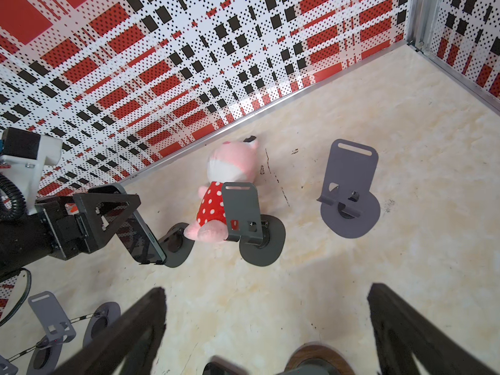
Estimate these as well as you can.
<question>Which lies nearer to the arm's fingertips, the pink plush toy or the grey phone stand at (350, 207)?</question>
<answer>The grey phone stand</answer>
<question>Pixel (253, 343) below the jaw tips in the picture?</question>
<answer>Yes</answer>
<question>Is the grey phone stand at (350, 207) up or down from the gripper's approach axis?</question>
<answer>Down</answer>
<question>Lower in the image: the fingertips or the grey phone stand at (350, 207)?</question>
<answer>The fingertips</answer>
